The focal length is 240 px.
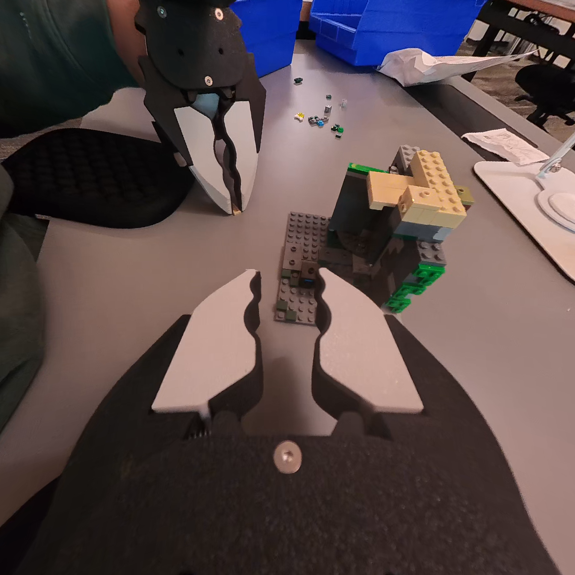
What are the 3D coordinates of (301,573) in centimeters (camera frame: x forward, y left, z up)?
(3.6, -0.2, -4.3)

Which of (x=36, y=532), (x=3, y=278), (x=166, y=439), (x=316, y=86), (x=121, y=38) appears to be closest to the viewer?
(x=166, y=439)

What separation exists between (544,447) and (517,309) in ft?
0.371

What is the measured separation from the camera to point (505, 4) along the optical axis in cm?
139.8

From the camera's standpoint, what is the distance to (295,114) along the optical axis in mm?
390

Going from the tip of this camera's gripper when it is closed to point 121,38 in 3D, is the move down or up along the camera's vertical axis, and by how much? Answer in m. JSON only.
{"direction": "up", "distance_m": 0.200}

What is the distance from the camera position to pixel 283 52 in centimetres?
46.6

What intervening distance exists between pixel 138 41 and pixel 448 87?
61.5 cm

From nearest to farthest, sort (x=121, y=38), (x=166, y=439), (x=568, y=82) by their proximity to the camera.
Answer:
(x=166, y=439)
(x=121, y=38)
(x=568, y=82)

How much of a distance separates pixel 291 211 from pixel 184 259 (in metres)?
0.124

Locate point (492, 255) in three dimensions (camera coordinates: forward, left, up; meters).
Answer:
(0.259, -0.220, 0.034)

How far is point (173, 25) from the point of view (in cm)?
16.8

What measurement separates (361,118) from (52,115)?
413 millimetres

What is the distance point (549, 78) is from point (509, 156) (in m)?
1.990

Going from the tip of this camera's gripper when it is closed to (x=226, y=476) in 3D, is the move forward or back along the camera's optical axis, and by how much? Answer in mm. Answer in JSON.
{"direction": "back", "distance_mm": 98}

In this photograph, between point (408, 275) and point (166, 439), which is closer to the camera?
point (166, 439)

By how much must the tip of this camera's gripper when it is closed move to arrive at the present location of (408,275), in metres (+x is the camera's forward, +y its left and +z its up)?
(0.012, -0.078, -0.001)

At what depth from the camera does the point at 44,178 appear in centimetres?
22.9

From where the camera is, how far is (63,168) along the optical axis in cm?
23.9

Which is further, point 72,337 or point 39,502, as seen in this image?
point 72,337

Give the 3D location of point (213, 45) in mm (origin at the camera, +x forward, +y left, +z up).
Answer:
(182, 56, 182)

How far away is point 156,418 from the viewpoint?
0.060 meters

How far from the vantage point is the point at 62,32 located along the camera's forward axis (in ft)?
0.660

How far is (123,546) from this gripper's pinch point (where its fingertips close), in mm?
120

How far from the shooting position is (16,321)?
0.151m

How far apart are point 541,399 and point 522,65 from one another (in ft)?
17.688

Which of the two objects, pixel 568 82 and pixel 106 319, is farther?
pixel 568 82
